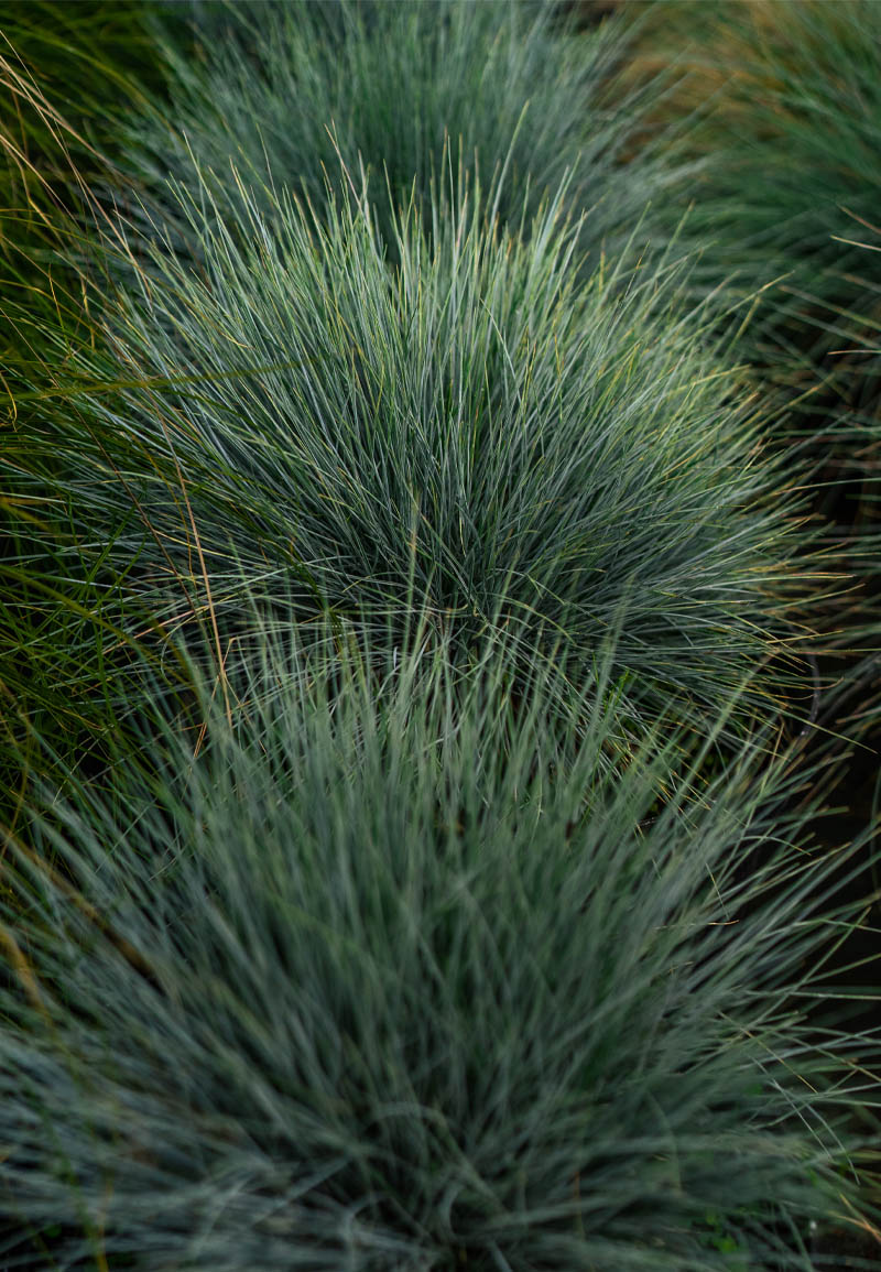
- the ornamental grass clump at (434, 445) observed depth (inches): 31.4
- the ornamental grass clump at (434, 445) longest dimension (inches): 14.2
